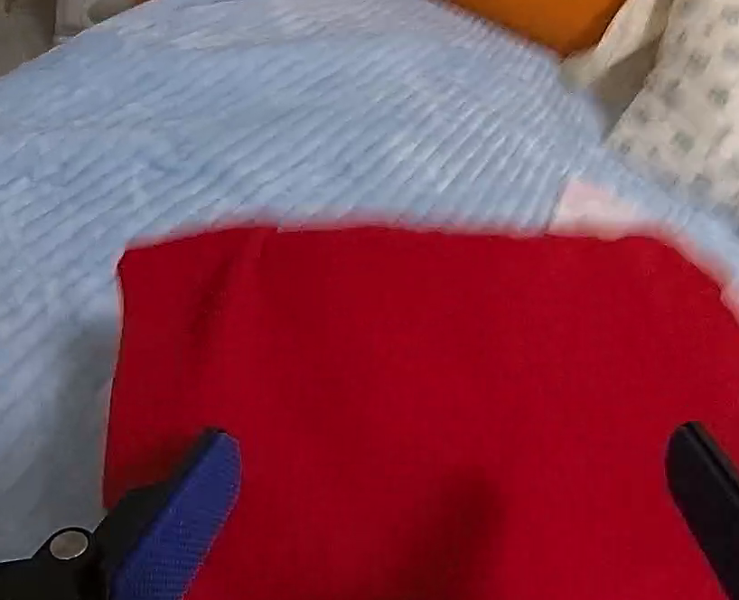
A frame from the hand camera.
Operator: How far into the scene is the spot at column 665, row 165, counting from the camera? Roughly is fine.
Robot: 69 cm.
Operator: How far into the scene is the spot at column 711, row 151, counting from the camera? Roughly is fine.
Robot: 65 cm.
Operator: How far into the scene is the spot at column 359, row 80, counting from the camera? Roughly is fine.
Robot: 58 cm.
